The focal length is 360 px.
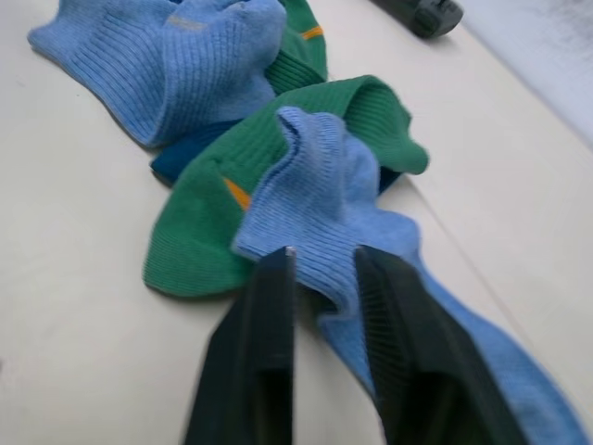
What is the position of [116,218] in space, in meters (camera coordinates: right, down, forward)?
(-0.071, -0.002, 0.142)

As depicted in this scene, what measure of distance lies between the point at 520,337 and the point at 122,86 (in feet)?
0.829

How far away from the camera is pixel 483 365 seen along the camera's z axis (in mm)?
62

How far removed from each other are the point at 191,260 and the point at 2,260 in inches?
2.39

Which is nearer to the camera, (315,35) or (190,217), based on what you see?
(190,217)

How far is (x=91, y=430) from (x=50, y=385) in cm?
1.8

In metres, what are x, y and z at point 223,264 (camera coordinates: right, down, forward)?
(-0.026, 0.015, 0.130)

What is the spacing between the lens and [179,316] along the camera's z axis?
13.1cm

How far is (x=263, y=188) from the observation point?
5.02 inches

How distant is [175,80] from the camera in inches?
6.06

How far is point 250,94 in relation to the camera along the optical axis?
7.55 inches

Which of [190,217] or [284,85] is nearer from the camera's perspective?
[190,217]

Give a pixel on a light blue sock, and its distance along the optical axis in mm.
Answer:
(324, 199), 141 mm

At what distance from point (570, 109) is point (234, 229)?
1.789 feet

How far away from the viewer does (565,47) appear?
47.0cm

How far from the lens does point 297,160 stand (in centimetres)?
12.7

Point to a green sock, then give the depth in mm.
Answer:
(199, 228), 132 mm

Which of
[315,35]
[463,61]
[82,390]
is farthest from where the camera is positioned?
[463,61]

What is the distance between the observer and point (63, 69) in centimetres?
17.7
